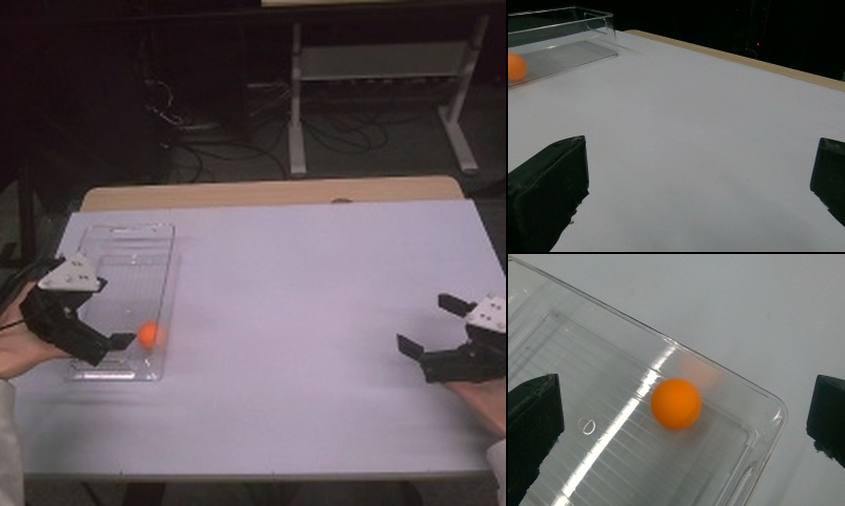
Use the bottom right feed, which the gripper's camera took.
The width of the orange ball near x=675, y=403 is 3.9 centimeters.
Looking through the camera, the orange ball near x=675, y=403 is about 19.0 centimeters away.
